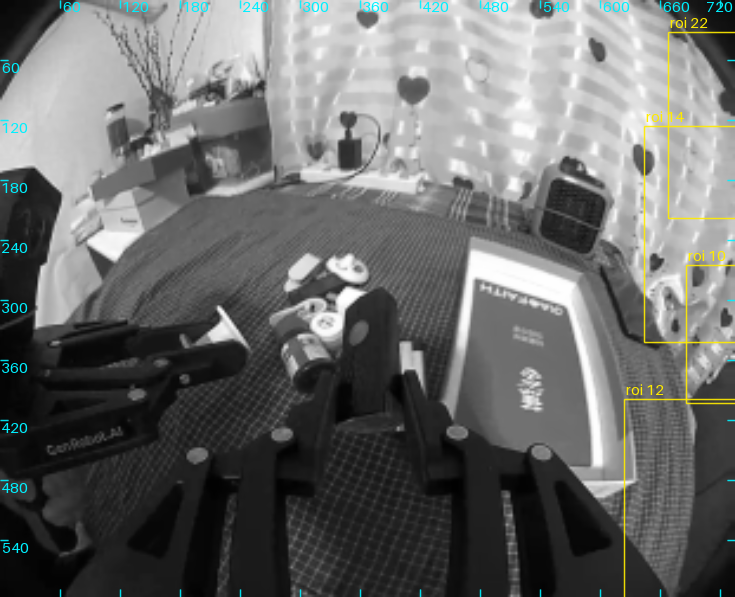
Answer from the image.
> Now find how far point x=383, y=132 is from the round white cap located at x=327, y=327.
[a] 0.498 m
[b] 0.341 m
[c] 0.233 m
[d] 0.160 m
a
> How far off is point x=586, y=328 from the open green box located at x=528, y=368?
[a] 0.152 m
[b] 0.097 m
b
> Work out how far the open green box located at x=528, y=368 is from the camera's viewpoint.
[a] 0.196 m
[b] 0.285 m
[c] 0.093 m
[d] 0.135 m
a
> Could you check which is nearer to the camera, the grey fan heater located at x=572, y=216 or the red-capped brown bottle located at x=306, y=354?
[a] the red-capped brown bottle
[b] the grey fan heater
a
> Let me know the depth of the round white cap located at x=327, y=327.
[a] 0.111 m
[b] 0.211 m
b
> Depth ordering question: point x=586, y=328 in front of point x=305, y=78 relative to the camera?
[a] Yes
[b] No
a
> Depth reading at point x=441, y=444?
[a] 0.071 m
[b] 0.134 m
a
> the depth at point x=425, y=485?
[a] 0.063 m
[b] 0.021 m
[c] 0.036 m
a
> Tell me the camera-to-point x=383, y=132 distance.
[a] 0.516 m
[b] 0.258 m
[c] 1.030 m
a
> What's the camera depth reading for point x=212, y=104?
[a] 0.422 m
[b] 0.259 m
a
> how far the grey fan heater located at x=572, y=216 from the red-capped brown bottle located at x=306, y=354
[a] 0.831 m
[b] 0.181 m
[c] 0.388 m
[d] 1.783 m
c
